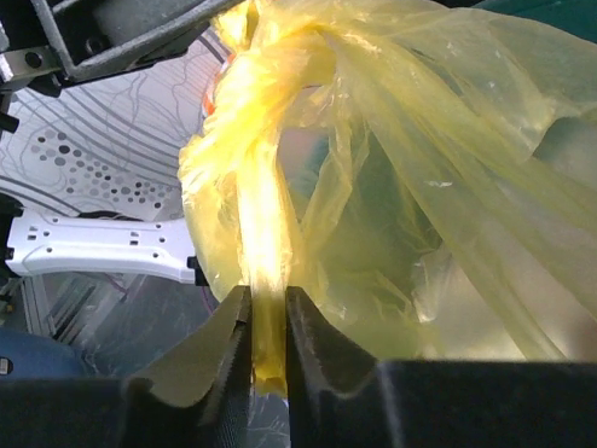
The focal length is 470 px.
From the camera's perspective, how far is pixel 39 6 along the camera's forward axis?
6.54 inches

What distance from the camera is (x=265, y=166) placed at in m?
0.132

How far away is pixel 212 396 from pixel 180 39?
0.146 metres

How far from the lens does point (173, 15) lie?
0.506 feet

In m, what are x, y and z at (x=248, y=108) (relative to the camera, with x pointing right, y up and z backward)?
(-0.014, 0.032, -0.129)

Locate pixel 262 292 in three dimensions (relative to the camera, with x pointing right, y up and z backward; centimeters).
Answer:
(-1.0, -2.0, -13.3)

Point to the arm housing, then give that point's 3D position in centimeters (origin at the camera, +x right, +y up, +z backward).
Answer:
(109, 246), at (-20.2, -2.4, -48.9)

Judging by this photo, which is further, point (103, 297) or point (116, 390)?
point (103, 297)

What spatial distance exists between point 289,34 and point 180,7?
45 millimetres

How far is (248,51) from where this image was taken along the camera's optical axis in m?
0.132

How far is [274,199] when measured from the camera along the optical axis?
13.4cm

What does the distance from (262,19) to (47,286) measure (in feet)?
3.554

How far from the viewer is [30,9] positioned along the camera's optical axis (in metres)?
0.175

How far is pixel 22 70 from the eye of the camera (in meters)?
0.170

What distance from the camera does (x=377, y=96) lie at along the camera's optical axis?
16.1cm

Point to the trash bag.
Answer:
[399,108]

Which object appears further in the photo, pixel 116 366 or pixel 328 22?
pixel 116 366

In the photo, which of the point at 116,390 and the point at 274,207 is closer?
the point at 116,390

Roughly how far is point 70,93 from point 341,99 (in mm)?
629
